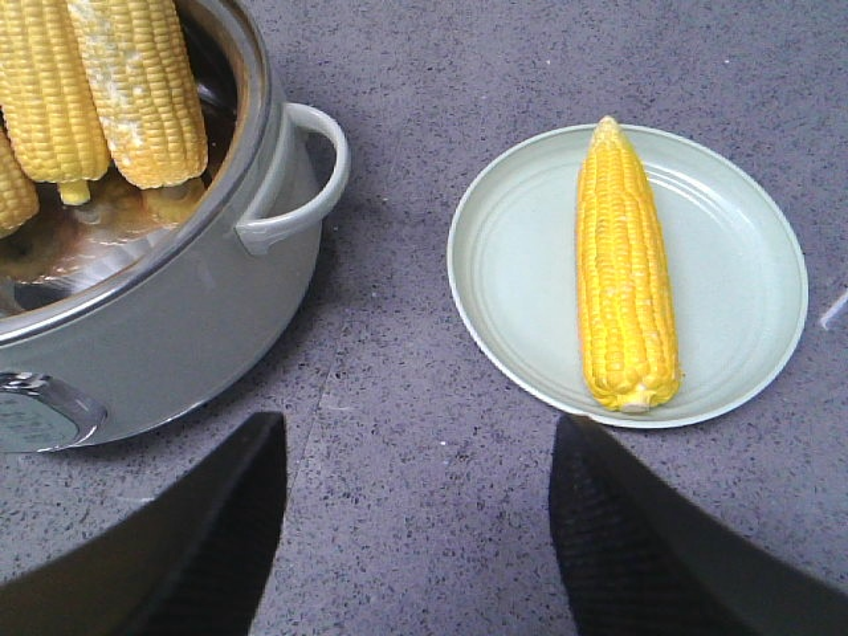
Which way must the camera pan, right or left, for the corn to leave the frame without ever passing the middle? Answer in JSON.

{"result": "left"}

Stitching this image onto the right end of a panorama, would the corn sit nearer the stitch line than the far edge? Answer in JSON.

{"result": "no"}

